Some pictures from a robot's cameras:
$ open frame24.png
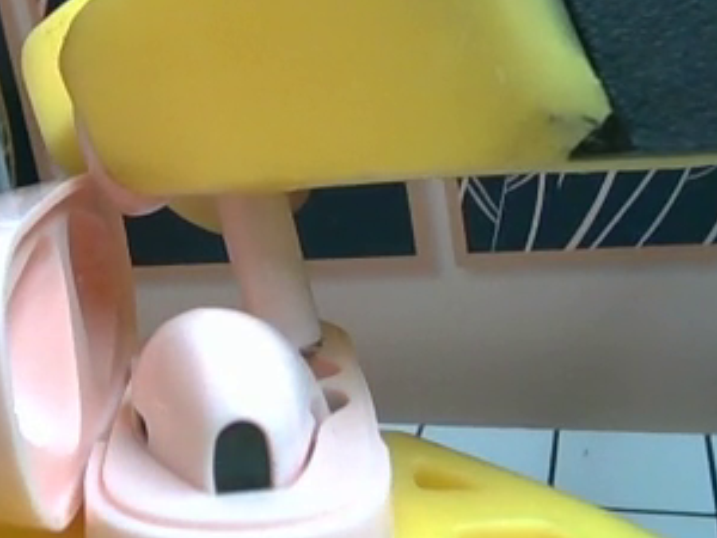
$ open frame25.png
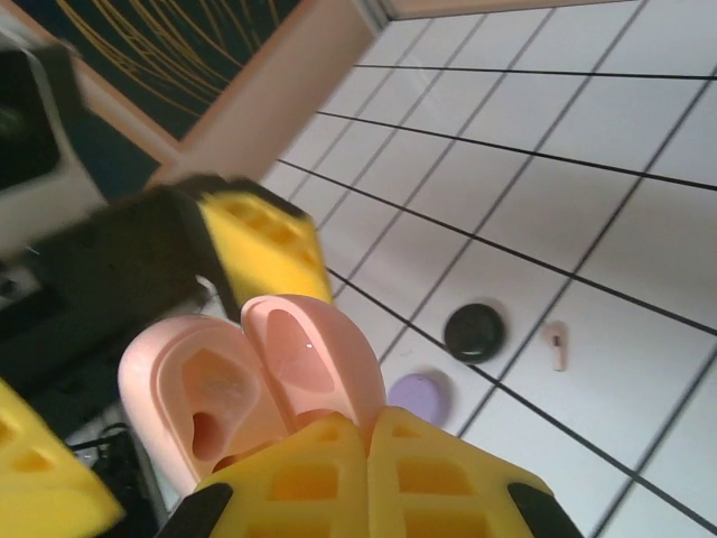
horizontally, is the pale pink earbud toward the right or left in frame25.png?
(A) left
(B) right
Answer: B
